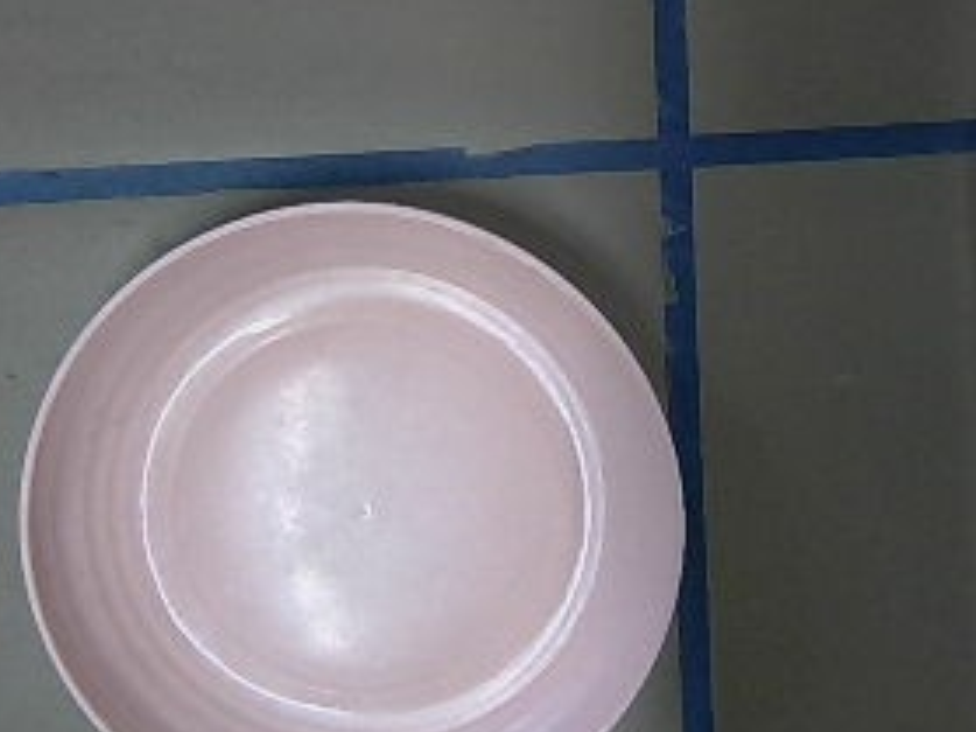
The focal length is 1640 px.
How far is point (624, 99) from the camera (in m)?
0.503
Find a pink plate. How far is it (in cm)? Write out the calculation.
Location: (355, 509)
Edge pixels: (22, 523), (680, 523)
Apparent size = 680 - 22 = 658 px
True size ≈ 20.7 cm
Distance = focal length · true size / apparent size = 1640 · 20.7 / 658 = 51.6 cm
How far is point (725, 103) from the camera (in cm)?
50.3
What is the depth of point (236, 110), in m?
0.503
